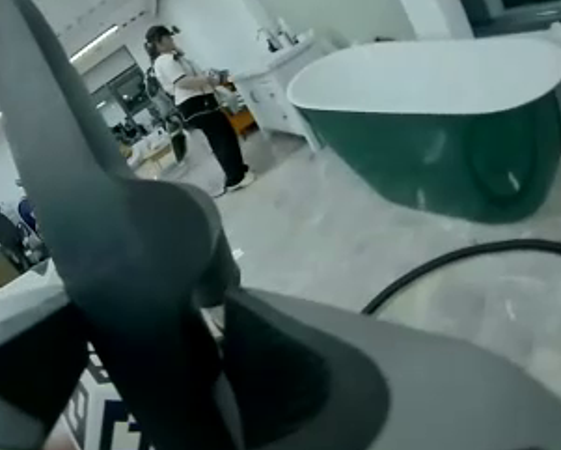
From the viewpoint of this photo, point (109,19) is 9.9 feet away.
In camera coordinates, point (209,2) has a depth of 8.7 feet.
In this image, point (291,204) is behind point (263,262) by roughly 1.0 feet.
Point (71,15) appears at a camera distance of 8.1 feet.
The camera sees point (269,10) at a depth of 7.5 feet.
In camera coordinates, point (276,150) has a depth of 8.7 feet.
A straight line from point (109,19) to point (209,2) would be 6.4 feet long.
